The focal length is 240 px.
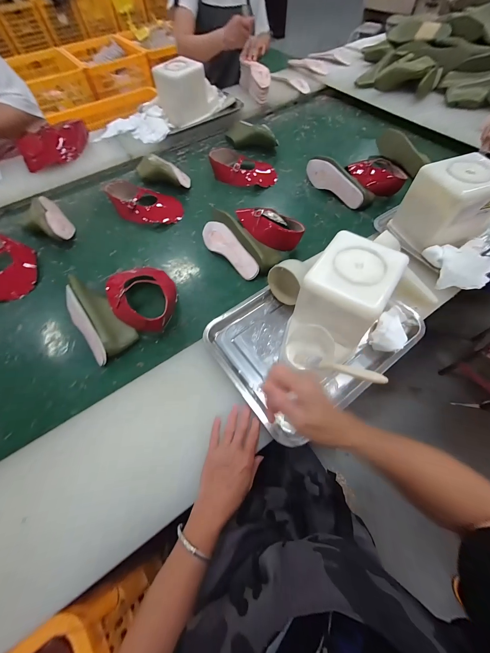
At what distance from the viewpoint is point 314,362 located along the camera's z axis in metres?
0.434

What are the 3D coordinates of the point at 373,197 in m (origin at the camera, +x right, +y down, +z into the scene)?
(0.403, -0.406, 0.758)

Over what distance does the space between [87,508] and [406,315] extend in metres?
0.695

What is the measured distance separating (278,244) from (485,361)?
1.134 meters

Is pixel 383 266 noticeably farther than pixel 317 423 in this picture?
Yes

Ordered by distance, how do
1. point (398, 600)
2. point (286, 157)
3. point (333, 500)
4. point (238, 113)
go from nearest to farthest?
point (398, 600) → point (333, 500) → point (286, 157) → point (238, 113)

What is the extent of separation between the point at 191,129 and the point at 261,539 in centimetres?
138.0

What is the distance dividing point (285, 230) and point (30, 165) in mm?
1014

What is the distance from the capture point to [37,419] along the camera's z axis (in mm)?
499

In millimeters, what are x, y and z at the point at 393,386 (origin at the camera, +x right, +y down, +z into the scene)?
(822, 332, 1339)

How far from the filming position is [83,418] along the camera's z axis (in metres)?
0.454

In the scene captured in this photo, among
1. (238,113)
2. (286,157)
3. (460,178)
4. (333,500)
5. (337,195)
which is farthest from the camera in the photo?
(238,113)

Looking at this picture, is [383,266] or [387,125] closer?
[383,266]

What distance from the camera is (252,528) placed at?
0.415m

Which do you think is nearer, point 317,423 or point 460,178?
point 317,423

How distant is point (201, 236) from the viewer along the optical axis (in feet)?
2.439

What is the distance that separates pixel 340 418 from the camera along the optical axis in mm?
267

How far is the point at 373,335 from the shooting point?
478 mm

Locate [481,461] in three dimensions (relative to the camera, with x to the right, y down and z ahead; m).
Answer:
(1.144, 0.652, 1.171)

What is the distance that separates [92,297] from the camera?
577mm

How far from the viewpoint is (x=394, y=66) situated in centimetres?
103.1

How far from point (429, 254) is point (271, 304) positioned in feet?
1.292

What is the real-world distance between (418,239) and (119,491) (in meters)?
0.846
